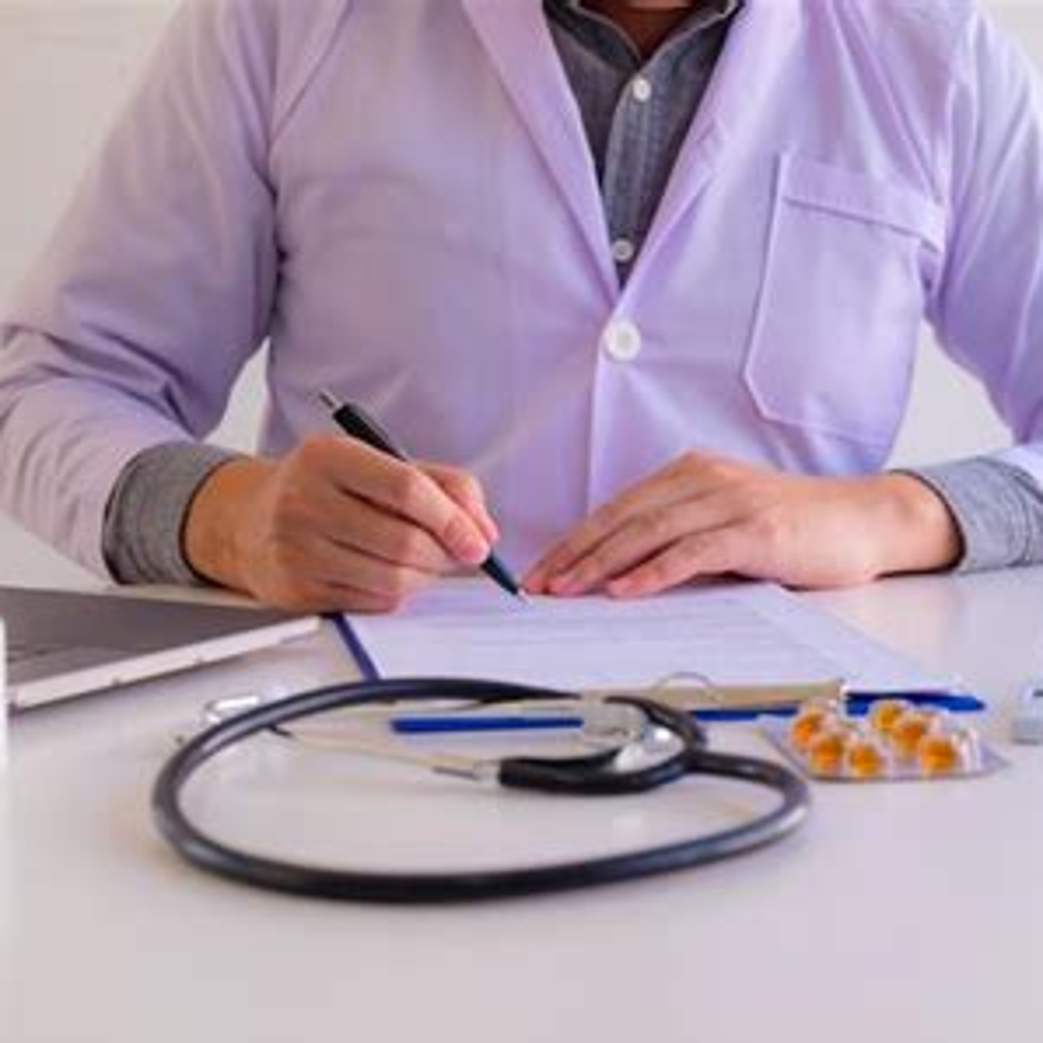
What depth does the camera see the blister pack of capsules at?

108.9 cm

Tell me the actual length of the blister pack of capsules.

8.6 cm

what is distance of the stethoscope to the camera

104.8 cm

